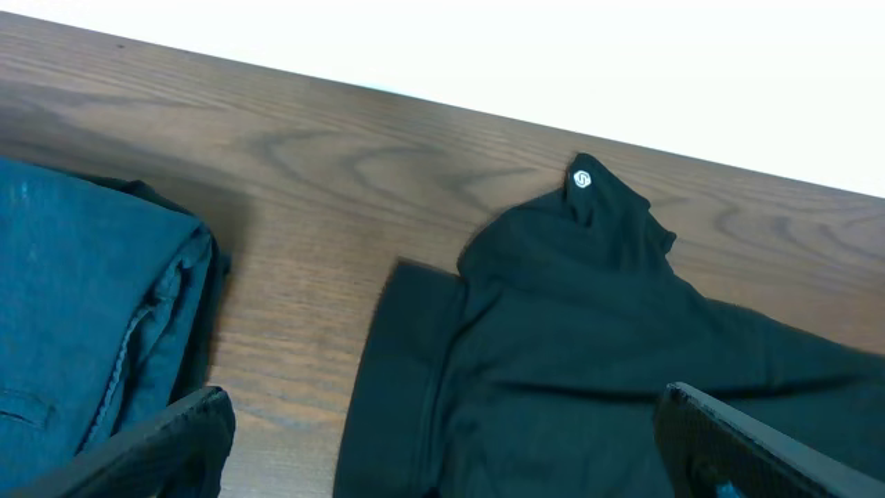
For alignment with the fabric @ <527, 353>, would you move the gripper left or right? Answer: I'm going with right.
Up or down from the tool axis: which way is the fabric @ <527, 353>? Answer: It's down in the gripper's frame.
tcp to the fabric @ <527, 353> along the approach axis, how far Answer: Close to 26.9 centimeters.
